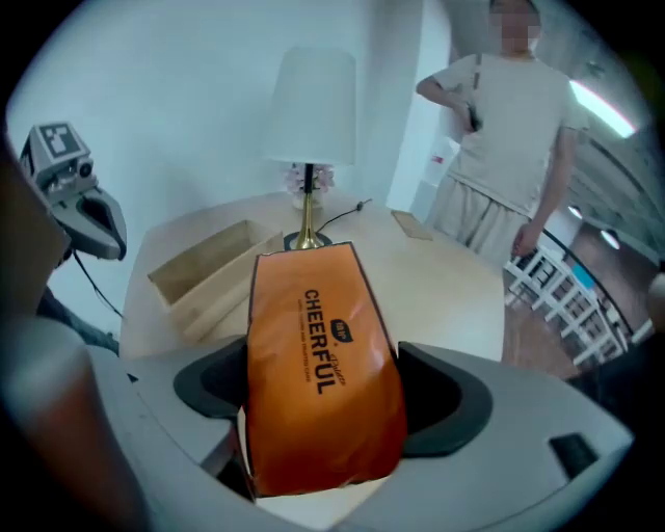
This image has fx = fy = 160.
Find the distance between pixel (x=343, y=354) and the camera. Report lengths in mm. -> The z-distance from the camera to pixel (x=343, y=354) is 78 mm.
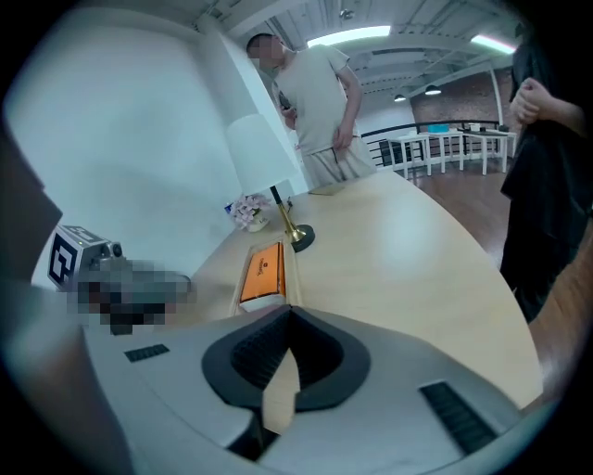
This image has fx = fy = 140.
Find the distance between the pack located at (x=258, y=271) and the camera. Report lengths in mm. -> The z-distance from the camera to the pack located at (x=258, y=271) is 286 mm.
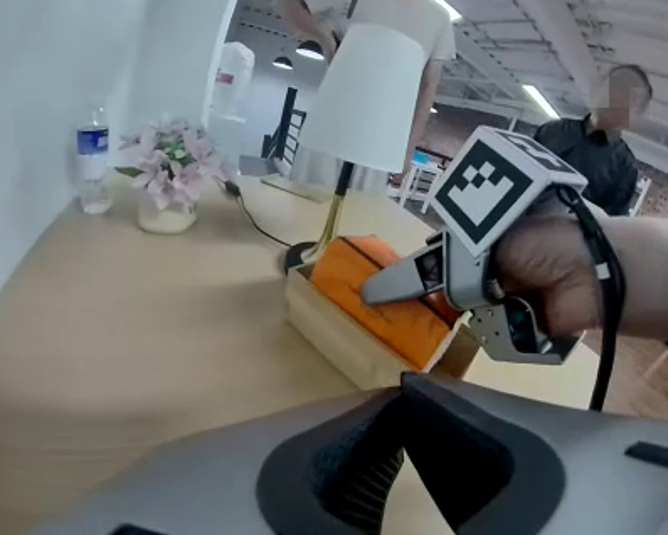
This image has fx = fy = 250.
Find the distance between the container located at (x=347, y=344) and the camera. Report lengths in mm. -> The z-distance from the camera to the container located at (x=347, y=344) is 249 mm.
